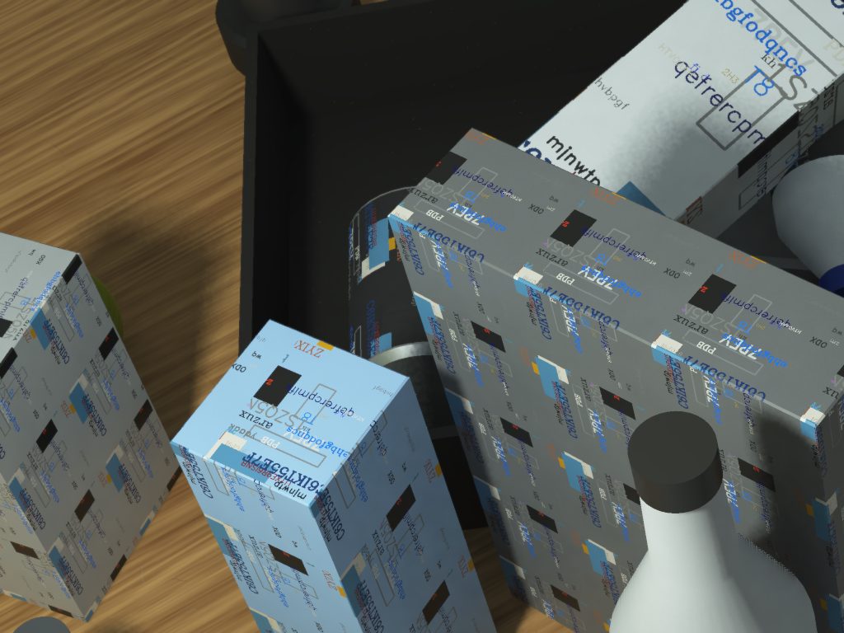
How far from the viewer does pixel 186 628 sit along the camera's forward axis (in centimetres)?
117.1

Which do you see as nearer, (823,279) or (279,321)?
(823,279)

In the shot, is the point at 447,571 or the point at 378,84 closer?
the point at 447,571

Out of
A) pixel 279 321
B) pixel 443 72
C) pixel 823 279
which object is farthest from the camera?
pixel 443 72

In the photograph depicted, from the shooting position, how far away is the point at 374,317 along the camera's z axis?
3.855 feet

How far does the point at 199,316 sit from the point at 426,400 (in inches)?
6.84

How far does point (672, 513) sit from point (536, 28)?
0.56m

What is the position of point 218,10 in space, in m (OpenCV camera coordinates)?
(-0.117, -0.176, 1.398)

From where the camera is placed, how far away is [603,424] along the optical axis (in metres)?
0.94

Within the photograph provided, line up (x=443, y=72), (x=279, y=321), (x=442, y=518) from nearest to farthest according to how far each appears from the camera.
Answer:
(x=442, y=518) → (x=279, y=321) → (x=443, y=72)

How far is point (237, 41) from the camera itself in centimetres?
138.0

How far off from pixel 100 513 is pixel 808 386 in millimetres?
442

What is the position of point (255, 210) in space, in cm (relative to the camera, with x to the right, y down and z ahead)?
(-8.5, -5.4, 123.8)

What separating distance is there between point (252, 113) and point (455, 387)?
1.034ft

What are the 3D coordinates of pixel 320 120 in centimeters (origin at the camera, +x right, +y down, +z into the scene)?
(-5.7, -11.0, 136.8)

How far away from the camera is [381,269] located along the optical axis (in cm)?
119.1

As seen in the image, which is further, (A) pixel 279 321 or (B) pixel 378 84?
(B) pixel 378 84

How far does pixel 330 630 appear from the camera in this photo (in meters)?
1.02

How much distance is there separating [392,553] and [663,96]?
27.2cm

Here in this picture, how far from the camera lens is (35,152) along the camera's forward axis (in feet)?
4.61

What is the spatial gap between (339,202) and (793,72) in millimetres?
295

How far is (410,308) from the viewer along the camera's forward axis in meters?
1.17

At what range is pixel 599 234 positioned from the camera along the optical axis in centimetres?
91.0
